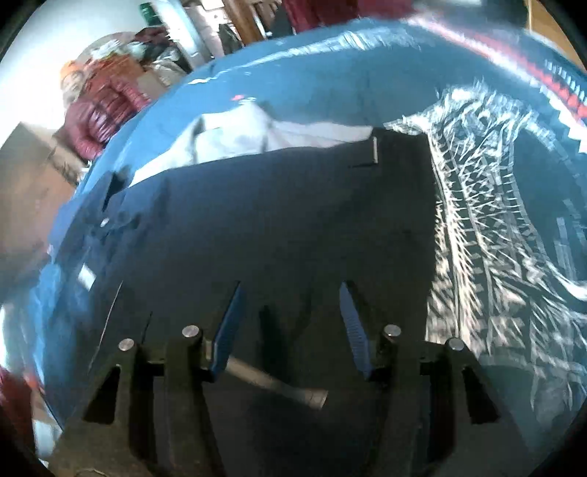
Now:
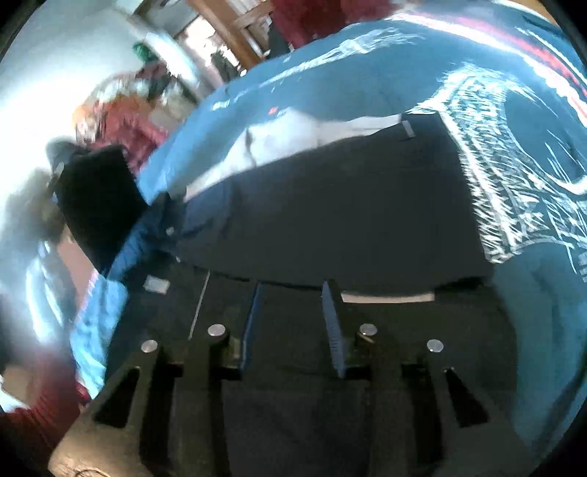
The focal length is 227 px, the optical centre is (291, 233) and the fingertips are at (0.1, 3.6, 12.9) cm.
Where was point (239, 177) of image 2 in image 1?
[174, 173]
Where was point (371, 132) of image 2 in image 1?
[327, 145]
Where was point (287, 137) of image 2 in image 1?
[235, 134]
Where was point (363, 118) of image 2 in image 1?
[326, 124]
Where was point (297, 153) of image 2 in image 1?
[239, 156]
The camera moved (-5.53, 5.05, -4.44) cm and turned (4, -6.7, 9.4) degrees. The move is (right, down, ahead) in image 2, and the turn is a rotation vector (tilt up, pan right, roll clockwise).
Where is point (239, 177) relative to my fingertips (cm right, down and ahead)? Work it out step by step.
In image 1: (174, 173)
Lens distortion: too large to triangulate
Depth by eye ≈ 33.4 cm
Right of the camera ≈ -7.9 cm
Down from the camera ≈ -8.7 cm
Offset = (right, down, depth) - fingertips = (-7.9, -8.7, 33.4) - (0.1, 3.6, 12.9) = (-8.0, -12.3, 20.5) cm
Between the fingers? no
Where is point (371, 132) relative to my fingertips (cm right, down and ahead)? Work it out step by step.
In image 1: (327, 145)
Lens distortion: too large to triangulate
Depth by eye ≈ 25.3 cm
Right of the camera ≈ 10.1 cm
Down from the camera ≈ -12.8 cm
Offset = (right, down, depth) - fingertips = (10.1, -12.8, 25.3) - (0.1, 3.6, 12.9) = (10.0, -16.4, 12.4) cm
Between the fingers? no
